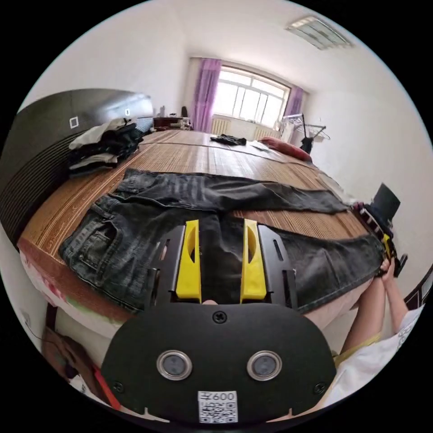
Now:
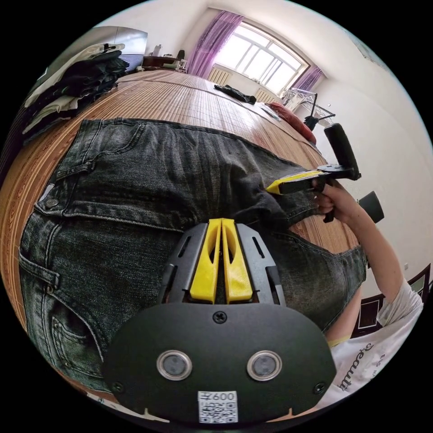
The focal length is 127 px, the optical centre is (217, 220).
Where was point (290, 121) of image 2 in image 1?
[280, 148]
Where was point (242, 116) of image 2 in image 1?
[227, 158]
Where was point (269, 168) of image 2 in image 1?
[236, 186]
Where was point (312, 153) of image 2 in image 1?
[302, 169]
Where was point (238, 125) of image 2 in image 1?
[220, 165]
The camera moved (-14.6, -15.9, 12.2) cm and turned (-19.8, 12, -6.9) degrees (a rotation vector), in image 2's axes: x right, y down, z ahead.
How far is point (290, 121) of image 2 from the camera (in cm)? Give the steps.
Same point in image 1: (280, 148)
Lens distortion: too large to triangulate
Estimated depth ≈ 103.4 cm
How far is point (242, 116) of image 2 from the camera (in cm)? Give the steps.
Same point in image 1: (227, 158)
Lens distortion: too large to triangulate
Estimated depth ≈ 50.4 cm
